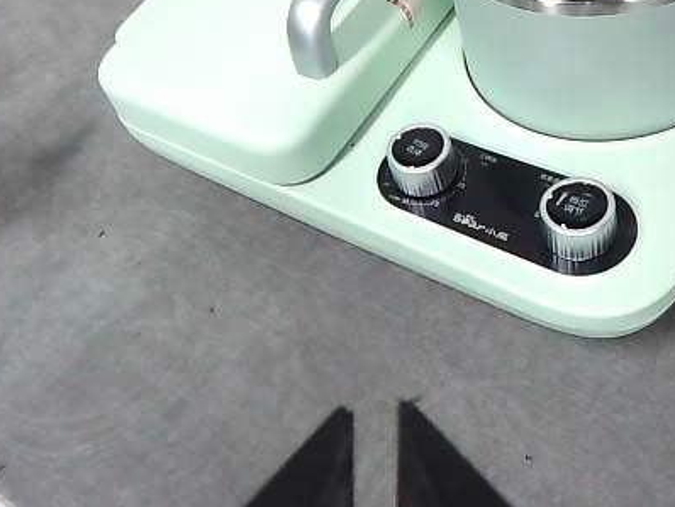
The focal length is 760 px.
20cm — is the steamer at pixel (613,58) closer than that to the camera? Yes or no? no
Tell which is farther away: pixel (262,39) or pixel (567,128). Tell me briefly. Pixel (262,39) is more distant.
Which of the two, pixel (457,463) or pixel (165,87), is further from the camera? Tell me briefly. Pixel (165,87) is more distant.
I wonder if pixel (496,499) is further away from the camera than pixel (641,502). Yes or no? no
I'm wondering how far the steamer at pixel (613,58) is from pixel (558,480). Tell me briefly. 19.1cm
depth of pixel (558,480)
Tell me briefly. I'd estimate 34.7cm.
